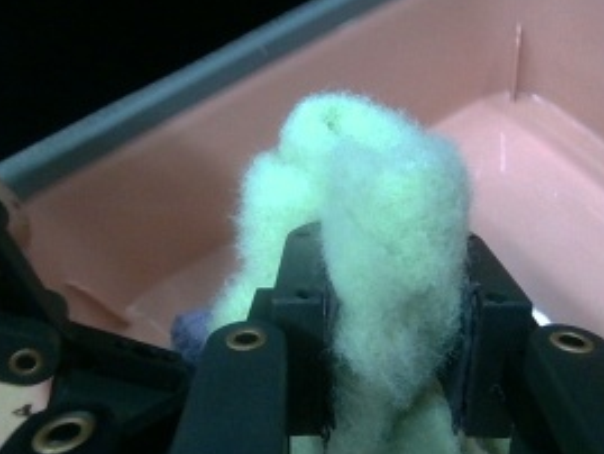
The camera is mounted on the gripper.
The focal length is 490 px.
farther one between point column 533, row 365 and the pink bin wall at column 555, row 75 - The pink bin wall at column 555, row 75
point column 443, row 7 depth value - 20.8cm
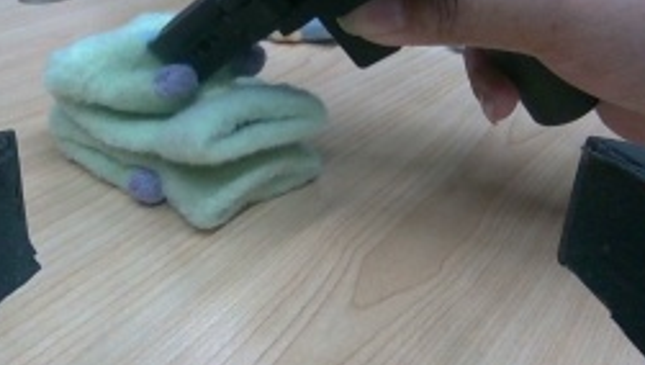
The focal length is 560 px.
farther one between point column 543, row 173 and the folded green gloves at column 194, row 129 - Point column 543, row 173
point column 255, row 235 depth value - 20.4cm
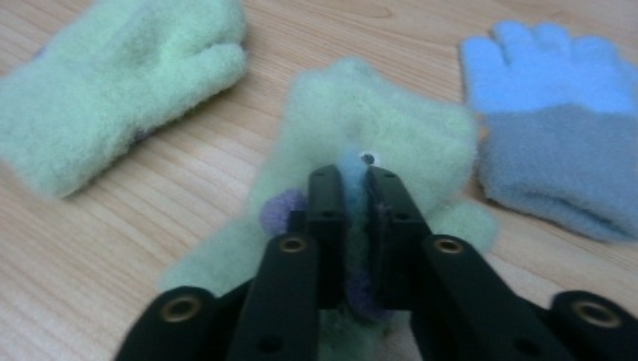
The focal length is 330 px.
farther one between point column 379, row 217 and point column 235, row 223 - Point column 235, row 223
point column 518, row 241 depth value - 11.9cm
